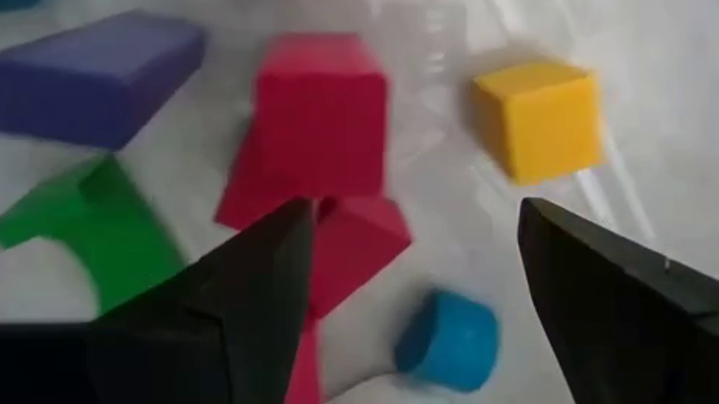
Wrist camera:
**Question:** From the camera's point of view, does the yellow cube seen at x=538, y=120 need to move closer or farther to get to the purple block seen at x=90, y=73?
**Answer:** closer

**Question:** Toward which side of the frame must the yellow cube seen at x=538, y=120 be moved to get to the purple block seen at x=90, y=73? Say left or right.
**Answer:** left

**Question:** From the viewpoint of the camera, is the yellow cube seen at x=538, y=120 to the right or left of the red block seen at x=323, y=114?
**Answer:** right

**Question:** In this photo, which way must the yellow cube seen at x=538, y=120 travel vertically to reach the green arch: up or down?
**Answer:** down

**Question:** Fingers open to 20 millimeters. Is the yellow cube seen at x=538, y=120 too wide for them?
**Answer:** yes

